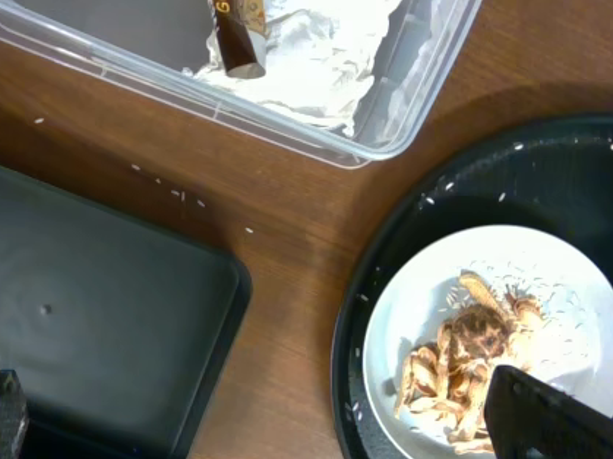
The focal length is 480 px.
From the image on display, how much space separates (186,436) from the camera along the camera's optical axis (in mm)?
342

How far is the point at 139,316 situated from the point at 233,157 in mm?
136

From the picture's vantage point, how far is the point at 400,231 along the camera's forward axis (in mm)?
352

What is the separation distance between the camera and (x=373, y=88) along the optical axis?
344mm

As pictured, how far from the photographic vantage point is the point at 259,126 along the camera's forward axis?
1.122 ft

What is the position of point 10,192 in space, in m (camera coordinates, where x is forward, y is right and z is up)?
(0.325, -0.215, 0.027)

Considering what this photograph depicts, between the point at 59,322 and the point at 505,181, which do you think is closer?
the point at 59,322

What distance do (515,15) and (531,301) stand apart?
209 millimetres

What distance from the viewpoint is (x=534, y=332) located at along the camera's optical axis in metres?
0.36

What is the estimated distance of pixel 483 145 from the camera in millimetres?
347

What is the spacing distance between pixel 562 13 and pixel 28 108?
1.298 feet

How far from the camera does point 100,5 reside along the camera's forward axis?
326mm

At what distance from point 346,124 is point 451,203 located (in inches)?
3.83

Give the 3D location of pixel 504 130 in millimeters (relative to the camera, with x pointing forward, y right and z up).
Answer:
(354, 140, 71)

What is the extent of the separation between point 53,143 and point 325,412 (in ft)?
0.93

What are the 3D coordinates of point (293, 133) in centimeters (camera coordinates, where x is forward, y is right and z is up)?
(34.2, -1.0, 6.9)

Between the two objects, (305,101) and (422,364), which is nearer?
(305,101)

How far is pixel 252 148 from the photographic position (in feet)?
1.13

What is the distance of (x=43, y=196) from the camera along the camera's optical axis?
0.33 m

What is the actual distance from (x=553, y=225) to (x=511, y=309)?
7.0 cm
